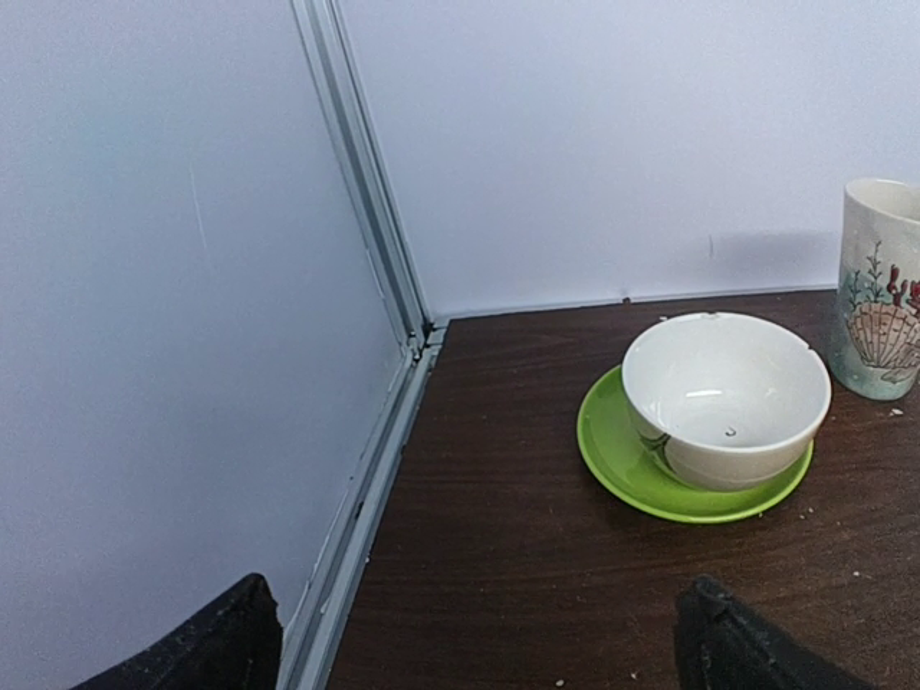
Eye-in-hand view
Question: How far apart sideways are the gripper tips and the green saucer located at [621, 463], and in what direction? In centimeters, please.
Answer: 8.4 cm to the right

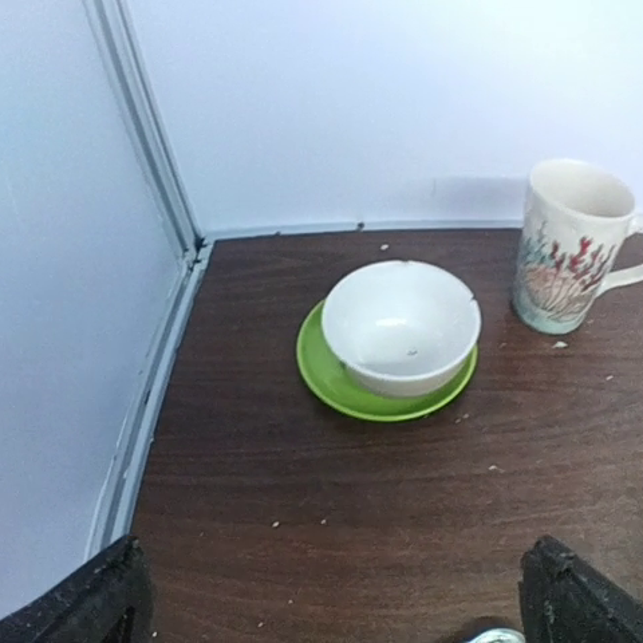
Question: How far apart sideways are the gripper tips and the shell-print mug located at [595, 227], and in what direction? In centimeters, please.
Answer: 18.7 cm to the right

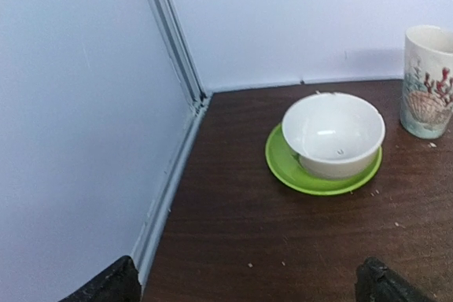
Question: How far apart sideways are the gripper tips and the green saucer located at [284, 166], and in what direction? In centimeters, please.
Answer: 4.5 cm to the right

